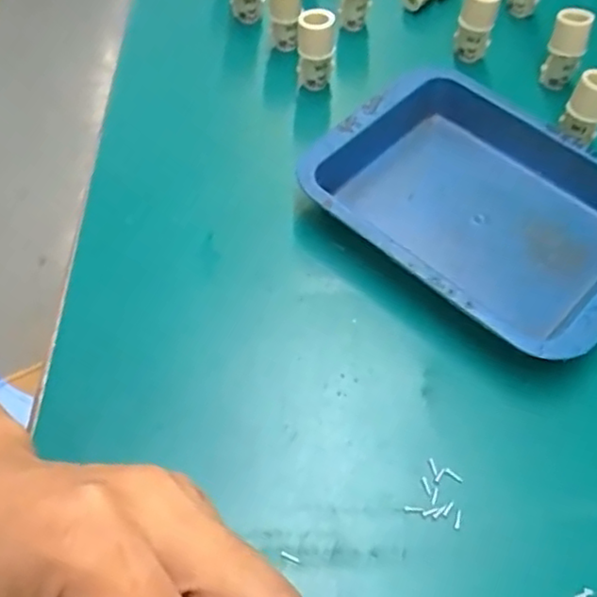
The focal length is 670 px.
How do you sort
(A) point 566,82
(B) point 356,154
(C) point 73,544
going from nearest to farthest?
1. (C) point 73,544
2. (B) point 356,154
3. (A) point 566,82

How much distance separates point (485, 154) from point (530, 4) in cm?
12.0

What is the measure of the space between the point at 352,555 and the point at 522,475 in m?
0.073

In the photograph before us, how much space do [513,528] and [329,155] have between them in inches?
7.49

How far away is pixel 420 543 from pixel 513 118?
0.217 m

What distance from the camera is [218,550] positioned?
16.4cm

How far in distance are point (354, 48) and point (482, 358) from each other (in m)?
0.235

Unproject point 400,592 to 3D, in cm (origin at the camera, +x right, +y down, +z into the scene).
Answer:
(3.8, 10.9, 24.5)

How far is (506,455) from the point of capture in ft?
0.863

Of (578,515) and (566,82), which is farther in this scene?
(566,82)

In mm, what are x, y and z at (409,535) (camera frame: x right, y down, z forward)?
(43, 91, 254)

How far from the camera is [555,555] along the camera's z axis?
0.249m

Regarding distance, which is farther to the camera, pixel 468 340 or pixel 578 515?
pixel 468 340

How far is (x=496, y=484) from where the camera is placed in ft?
0.852

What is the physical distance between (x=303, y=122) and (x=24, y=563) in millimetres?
281

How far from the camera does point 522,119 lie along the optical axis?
13.36 inches

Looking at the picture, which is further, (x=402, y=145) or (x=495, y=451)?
(x=402, y=145)

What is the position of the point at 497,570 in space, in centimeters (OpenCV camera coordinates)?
(7.5, 10.2, 24.8)

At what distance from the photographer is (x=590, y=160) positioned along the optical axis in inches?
12.97

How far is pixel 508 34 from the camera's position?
1.399 feet

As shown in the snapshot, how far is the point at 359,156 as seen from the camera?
0.344 m

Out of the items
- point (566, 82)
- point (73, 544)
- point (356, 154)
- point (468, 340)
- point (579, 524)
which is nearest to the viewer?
point (73, 544)

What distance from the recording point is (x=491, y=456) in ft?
0.866
